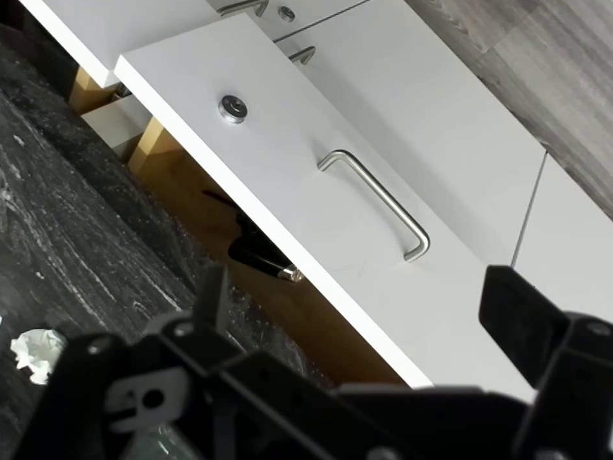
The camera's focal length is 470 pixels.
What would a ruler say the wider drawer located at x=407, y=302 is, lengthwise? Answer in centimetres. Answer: approx. 39.3 centimetres
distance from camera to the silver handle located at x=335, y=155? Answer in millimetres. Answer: approx. 399 millimetres
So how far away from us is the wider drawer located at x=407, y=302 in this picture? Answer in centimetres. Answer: approx. 37.7 centimetres
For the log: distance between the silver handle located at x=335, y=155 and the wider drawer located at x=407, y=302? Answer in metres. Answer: approx. 0.134 metres
